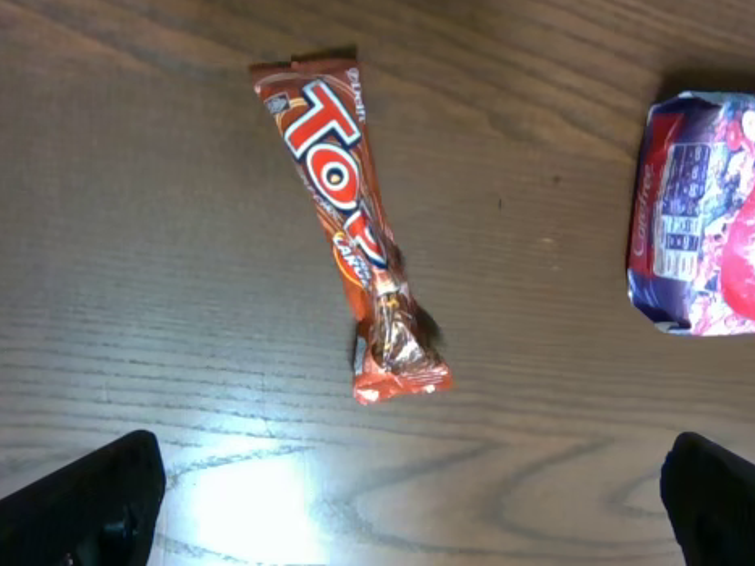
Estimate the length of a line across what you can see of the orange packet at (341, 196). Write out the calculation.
True size ≈ 17.2 cm
Edges: (300, 58), (400, 393)
Size in the image = √((400 − 300)² + (393 − 58)²) = 350 px
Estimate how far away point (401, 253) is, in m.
0.28
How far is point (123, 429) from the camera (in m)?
0.26
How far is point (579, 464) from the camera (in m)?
0.35
